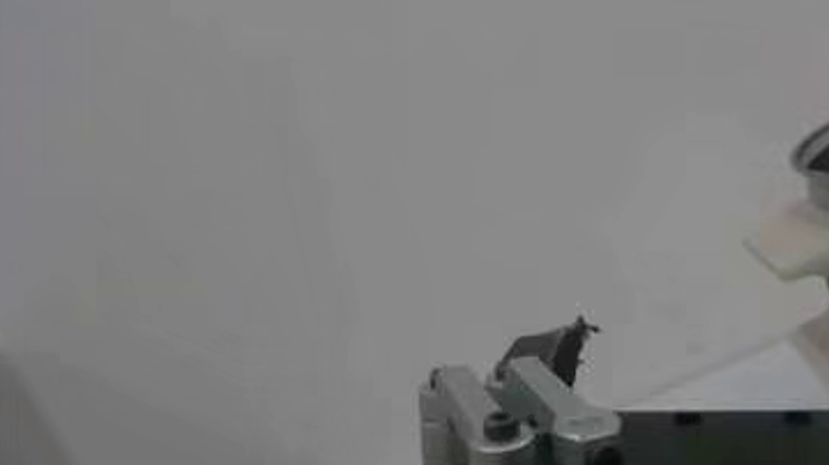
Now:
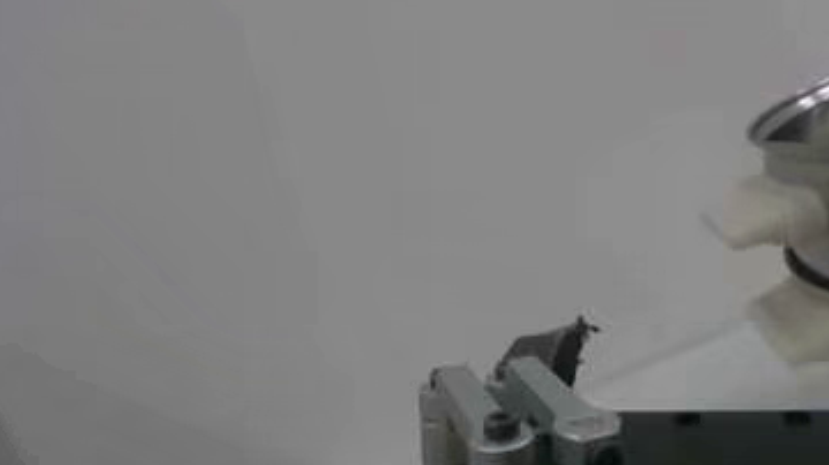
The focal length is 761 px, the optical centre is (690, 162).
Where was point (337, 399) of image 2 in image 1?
[377, 412]
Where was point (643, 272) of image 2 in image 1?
[679, 290]
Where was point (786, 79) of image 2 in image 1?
[823, 98]
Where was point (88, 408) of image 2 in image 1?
[139, 418]
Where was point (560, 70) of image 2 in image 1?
[599, 89]
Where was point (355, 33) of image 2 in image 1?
[399, 53]
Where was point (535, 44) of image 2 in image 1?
[574, 64]
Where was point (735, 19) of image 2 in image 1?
[773, 38]
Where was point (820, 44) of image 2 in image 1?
out of view
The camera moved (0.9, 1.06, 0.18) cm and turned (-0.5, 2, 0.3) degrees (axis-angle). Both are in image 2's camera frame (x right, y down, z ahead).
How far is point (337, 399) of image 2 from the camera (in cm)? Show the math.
In image 1: (377, 412)
Lens distortion: small
Corrected for the turn = (377, 412) rotated by (0.5, -2, -0.3) degrees = (348, 410)
Parallax in x = 348 − 337 = 11 px
Pixels from centre = 348 − 690 = -342 px
Depth = (focal length × move right − pixels from centre × move ahead) / parallax = (761 × 0.9 − (-342) × 0.18) / 11 = (684.9 − (-61.56)) / 11 = 746.46 / 11 = 67.9 cm
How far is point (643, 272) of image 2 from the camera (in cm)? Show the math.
In image 1: (679, 290)
Lens distortion: small
Corrected for the turn = (679, 290) rotated by (0.5, -2, -0.3) degrees = (653, 283)
Parallax in y = 283 − 272 = 11 px
Pixels from centre = 283 − 162 = 121 px
Depth = (focal length × move down − pixels from centre × move ahead) / parallax = (761 × 1.06 − 121 × 0.18) / 11 = (806.66 − 21.78) / 11 = 784.88 / 11 = 71.4 cm
